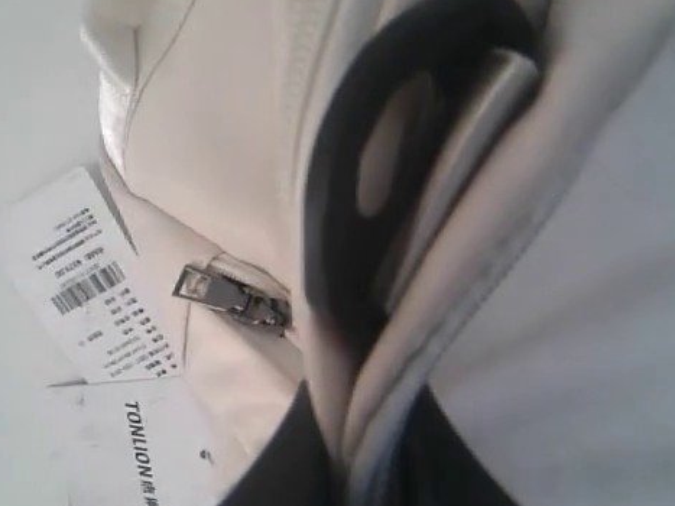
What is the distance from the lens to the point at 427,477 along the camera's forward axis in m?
0.085

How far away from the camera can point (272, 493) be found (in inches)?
3.21

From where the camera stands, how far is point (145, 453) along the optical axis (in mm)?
305

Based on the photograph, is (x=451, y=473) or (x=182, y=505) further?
(x=182, y=505)

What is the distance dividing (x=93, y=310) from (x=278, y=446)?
220mm

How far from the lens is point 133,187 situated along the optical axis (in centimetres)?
28.1

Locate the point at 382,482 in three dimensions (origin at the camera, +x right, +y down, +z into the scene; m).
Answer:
(0.005, 0.028, 0.087)

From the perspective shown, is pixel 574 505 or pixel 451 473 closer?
pixel 451 473

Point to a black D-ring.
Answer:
[330, 214]

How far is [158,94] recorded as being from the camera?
0.268m

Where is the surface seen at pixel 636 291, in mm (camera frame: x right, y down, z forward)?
(113, 14, 268)

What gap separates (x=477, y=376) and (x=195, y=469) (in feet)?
0.416

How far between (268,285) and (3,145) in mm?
118

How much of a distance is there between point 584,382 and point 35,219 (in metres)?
0.226

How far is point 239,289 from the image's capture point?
0.272m

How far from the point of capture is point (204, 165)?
265 millimetres

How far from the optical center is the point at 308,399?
10.6cm
